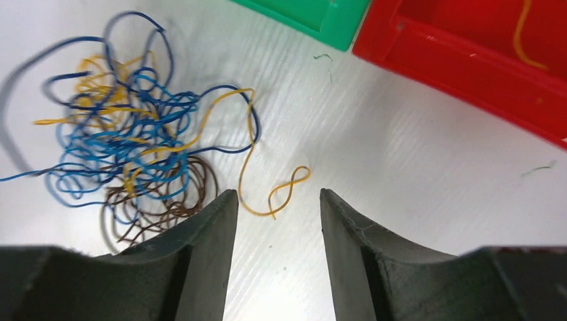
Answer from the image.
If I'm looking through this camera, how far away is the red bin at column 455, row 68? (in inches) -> That's 4.9 inches.
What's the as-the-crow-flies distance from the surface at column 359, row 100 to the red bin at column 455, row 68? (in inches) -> Around 2.3 inches.
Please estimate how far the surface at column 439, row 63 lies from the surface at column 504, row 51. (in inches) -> Straight line: 2.0 inches.
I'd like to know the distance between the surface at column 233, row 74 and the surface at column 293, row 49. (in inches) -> Best guess: 1.6 inches.
